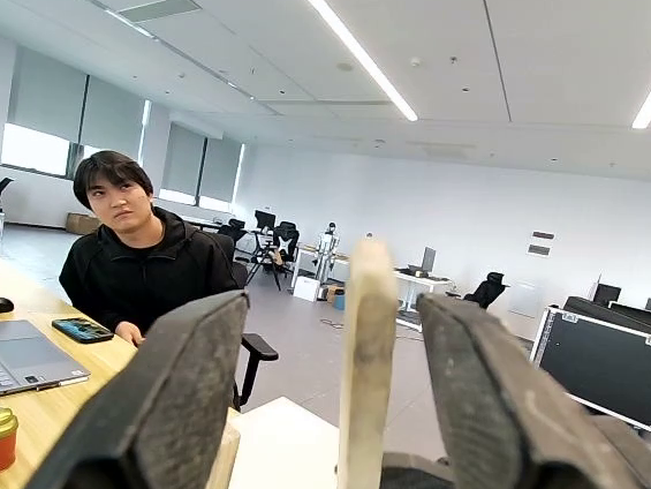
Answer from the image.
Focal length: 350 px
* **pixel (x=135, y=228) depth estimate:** 1040 mm
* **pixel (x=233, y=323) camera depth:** 87 mm
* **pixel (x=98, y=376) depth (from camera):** 683 mm
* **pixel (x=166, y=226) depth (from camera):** 1118 mm
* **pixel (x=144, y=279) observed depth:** 1070 mm
